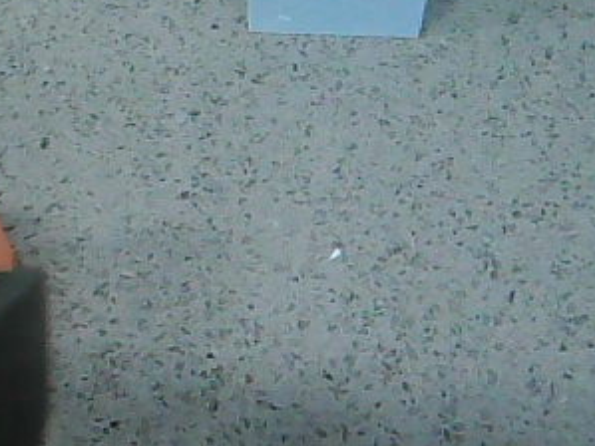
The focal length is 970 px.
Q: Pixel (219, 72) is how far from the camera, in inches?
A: 13
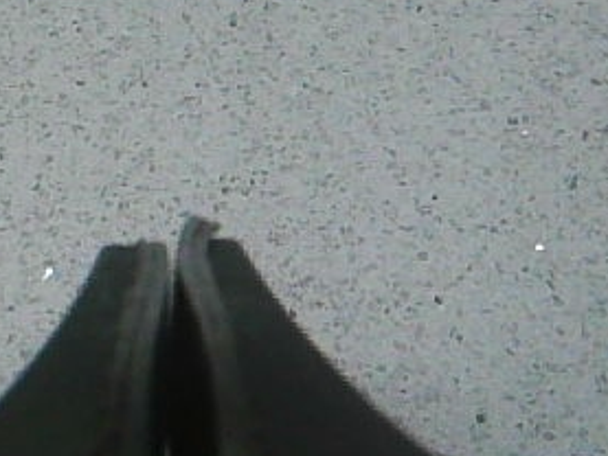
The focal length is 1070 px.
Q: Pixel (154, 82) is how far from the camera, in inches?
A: 13
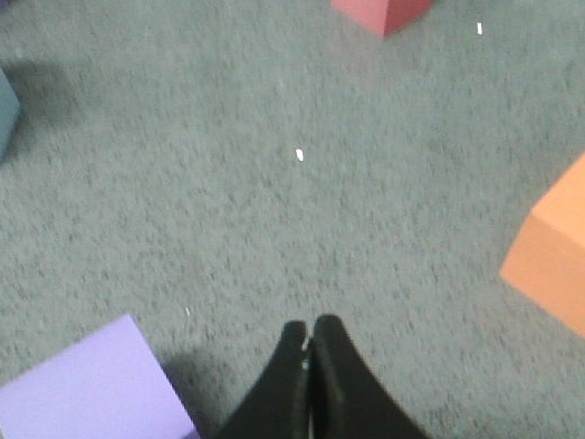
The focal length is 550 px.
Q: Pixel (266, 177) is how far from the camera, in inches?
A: 14
